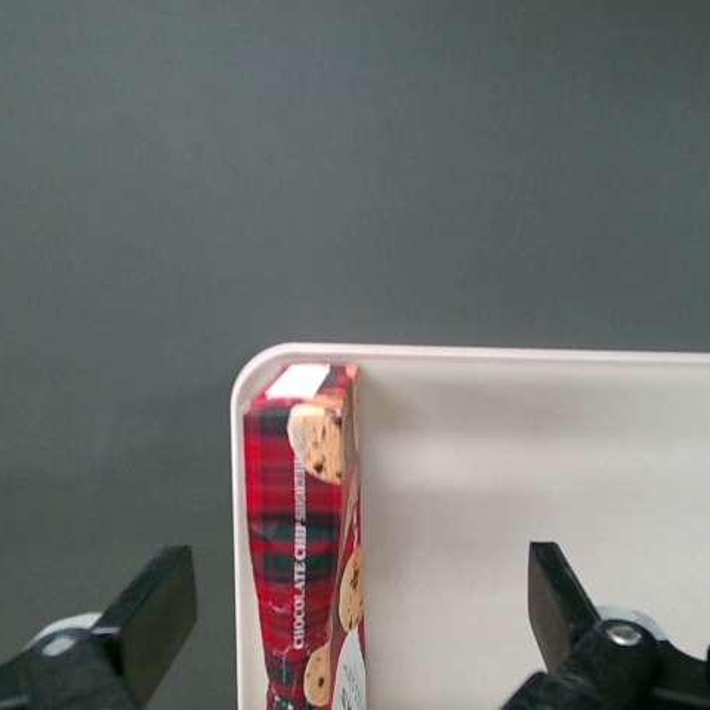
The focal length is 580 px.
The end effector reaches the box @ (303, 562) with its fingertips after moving 2.1 cm left, 2.3 cm down and 3.3 cm forward.
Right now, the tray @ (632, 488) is 20.2 cm from the gripper tips.
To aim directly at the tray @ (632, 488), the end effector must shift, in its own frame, down.
